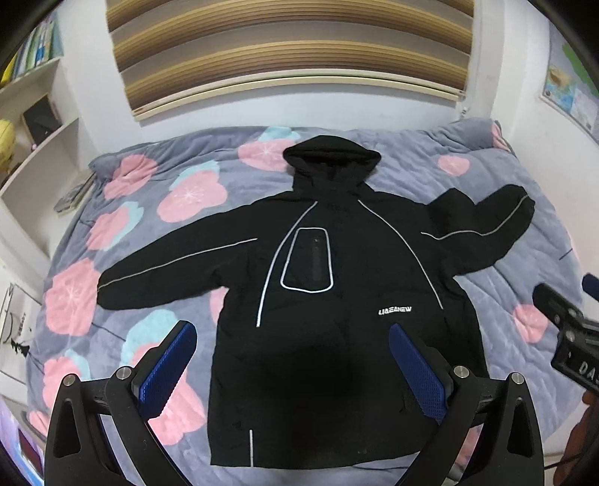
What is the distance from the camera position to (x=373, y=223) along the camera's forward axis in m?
0.559

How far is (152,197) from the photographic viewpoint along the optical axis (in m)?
0.687

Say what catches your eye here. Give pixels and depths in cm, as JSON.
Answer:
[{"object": "jacket", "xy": [337, 299], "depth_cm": 45.1}]

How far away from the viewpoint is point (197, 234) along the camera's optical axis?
0.545 m

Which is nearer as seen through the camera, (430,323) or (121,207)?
(430,323)

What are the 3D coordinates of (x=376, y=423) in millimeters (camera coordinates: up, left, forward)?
(-277, -133, 289)

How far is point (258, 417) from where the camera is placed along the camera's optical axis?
0.312m

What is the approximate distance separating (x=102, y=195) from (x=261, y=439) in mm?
1063

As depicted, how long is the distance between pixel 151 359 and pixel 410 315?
0.452 metres

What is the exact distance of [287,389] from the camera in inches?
13.57

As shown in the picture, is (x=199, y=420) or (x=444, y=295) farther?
(x=444, y=295)

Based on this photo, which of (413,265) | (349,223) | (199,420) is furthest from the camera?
(349,223)

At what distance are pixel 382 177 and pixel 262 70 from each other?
561 millimetres

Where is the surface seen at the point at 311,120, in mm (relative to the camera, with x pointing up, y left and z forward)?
(544, -65, 823)

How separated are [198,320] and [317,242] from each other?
1.045 feet

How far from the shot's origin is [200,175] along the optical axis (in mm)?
721

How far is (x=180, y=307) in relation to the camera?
0.463 m

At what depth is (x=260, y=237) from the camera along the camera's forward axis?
538 mm
